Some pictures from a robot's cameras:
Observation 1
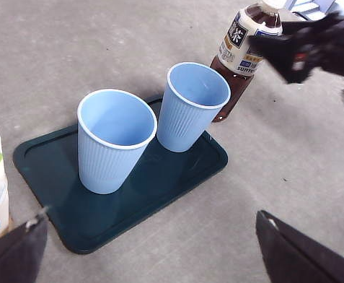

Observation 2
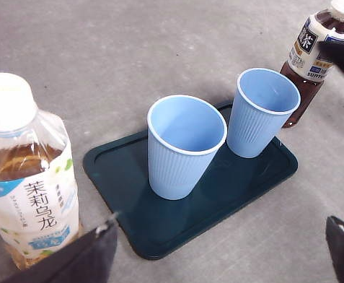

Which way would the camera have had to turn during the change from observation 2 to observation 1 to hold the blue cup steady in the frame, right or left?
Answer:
Left.
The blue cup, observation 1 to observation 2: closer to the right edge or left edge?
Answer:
Right edge.
